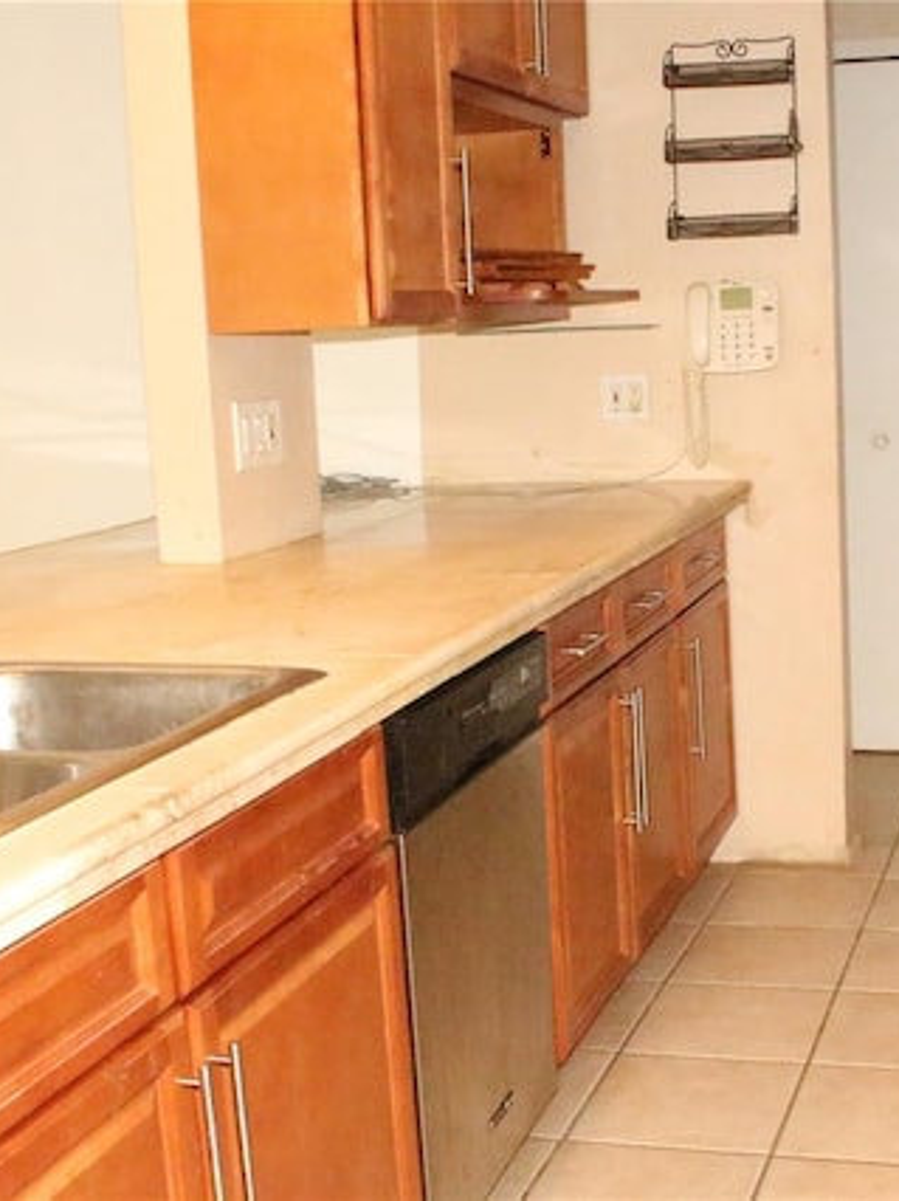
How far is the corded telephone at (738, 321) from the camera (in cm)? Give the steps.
Opposite edges: (732, 280), (732, 374)
Physical size across the view ≈ 20.1 cm
Size in the image = 374 - 280 = 94 px
Focal length ≈ 1760 px
Distance from the camera = focal length · physical size / size in the image = 1760 · 20.1 / 94 = 376.3 cm
